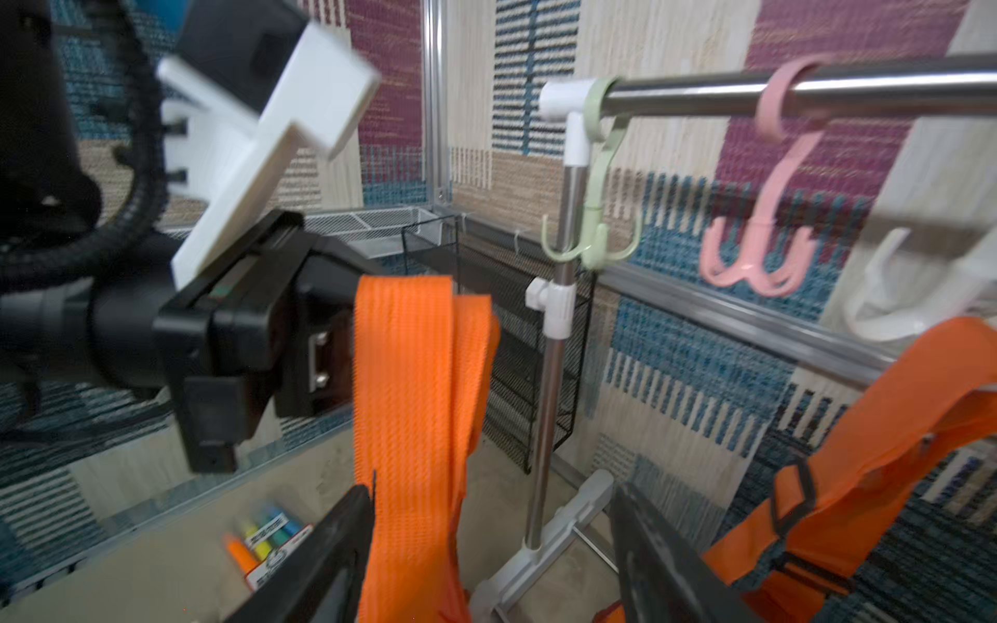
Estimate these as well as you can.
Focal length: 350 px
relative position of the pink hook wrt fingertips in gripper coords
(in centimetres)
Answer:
It's 15.5 cm to the right, 3.7 cm up and 14.3 cm forward.
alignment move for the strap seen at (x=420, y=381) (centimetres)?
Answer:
That's 2.8 cm to the left and 0.6 cm up.
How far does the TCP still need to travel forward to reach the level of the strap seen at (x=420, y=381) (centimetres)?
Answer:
The strap seen at (x=420, y=381) is 4.4 cm ahead.
